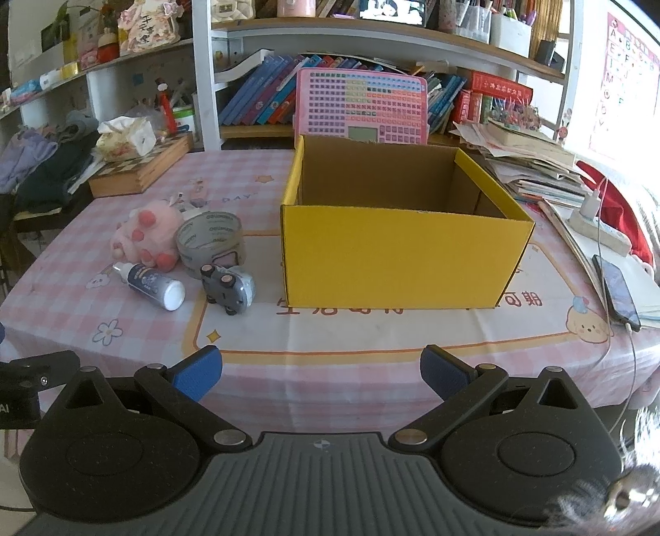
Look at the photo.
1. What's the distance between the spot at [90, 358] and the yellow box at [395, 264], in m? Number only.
0.334
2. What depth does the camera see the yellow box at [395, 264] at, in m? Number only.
0.273
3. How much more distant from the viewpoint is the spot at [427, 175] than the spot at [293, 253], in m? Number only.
0.156
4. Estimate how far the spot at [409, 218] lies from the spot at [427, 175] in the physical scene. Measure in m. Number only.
0.228
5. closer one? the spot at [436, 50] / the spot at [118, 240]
spot at [118, 240]
